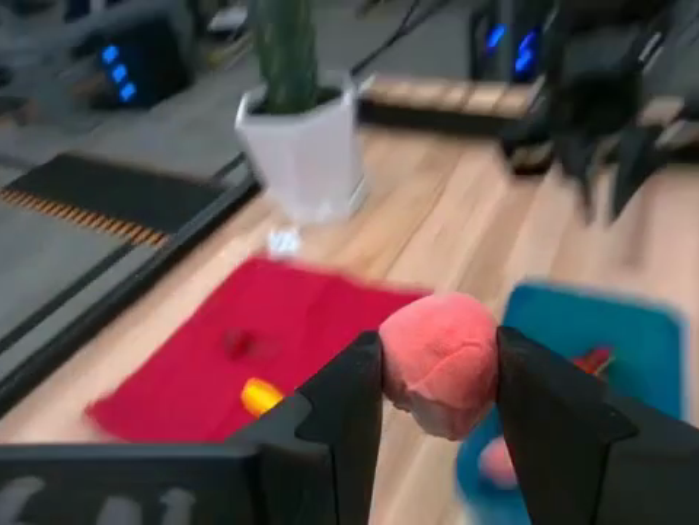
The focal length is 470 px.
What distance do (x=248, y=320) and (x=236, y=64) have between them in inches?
142.33

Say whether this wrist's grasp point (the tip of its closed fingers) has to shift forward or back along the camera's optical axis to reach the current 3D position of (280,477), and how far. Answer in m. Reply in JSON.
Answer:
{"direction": "back", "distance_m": 0.067}

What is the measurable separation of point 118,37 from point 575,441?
3535 mm

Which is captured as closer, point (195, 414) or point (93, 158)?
point (195, 414)

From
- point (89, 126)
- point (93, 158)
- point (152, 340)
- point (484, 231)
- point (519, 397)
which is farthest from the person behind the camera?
point (89, 126)

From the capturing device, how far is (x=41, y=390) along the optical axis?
47.1 cm

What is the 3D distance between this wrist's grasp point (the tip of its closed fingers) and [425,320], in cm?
1.1

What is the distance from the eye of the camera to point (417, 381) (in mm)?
97

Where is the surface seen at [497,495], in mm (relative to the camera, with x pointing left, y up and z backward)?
(-97, -152, -299)

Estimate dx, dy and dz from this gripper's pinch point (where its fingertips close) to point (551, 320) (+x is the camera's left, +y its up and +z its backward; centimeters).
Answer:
(-15.0, -2.8, -27.4)

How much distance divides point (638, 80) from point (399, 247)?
28.5 cm

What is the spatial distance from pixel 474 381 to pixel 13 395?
0.507 metres

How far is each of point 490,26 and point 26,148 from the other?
2811 millimetres

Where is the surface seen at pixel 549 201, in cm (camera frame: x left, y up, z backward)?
(-24.7, 7.4, -56.1)

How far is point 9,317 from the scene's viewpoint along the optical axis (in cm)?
186.3

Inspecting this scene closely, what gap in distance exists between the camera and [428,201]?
601 mm

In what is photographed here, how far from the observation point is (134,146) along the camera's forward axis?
2834mm

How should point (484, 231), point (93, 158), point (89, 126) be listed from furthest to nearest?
point (89, 126)
point (93, 158)
point (484, 231)

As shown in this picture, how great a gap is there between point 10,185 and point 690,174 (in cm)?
310.6

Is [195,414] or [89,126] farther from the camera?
[89,126]

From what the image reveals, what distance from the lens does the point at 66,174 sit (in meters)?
2.698

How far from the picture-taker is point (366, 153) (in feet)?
2.350

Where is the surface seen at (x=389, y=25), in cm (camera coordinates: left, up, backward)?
(-31.2, 180.2, -358.1)

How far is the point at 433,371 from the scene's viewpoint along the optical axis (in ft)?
0.315

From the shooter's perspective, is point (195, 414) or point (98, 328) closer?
point (195, 414)

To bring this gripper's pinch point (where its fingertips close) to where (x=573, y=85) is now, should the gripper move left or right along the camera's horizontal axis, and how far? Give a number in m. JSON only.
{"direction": "right", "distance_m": 0.158}

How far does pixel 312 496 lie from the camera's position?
5.0 centimetres
